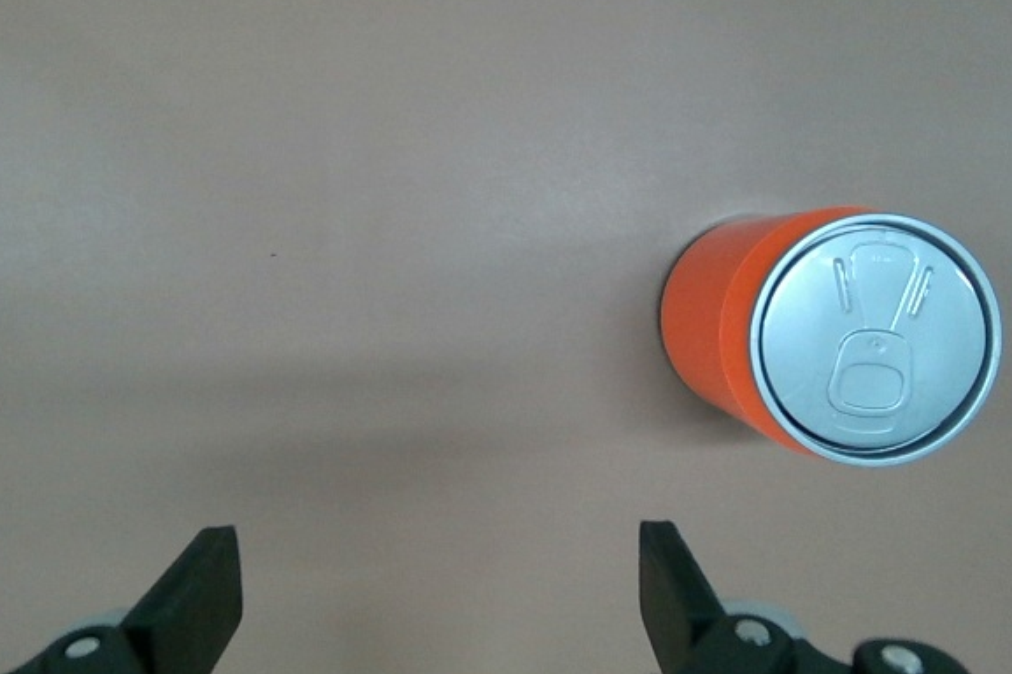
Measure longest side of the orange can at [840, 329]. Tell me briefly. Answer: close to 251 mm
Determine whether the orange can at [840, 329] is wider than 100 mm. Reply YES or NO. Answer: YES
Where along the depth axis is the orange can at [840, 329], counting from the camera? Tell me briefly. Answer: Roughly 438 mm from the viewpoint.
